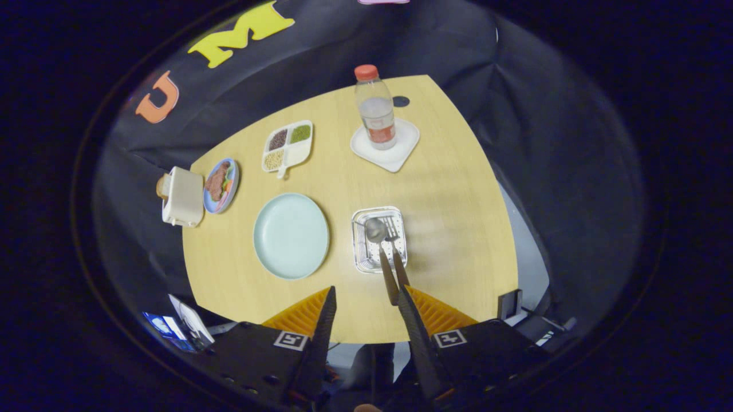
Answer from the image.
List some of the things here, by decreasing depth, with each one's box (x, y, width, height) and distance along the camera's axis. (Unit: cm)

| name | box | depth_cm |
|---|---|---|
| white divided dish | [262, 120, 52, 59] | 42.4 |
| white divided dish | [350, 117, 70, 56] | 38.5 |
| light blue plate | [254, 193, 75, 87] | 37.5 |
| plastic water bottle | [354, 65, 42, 85] | 23.2 |

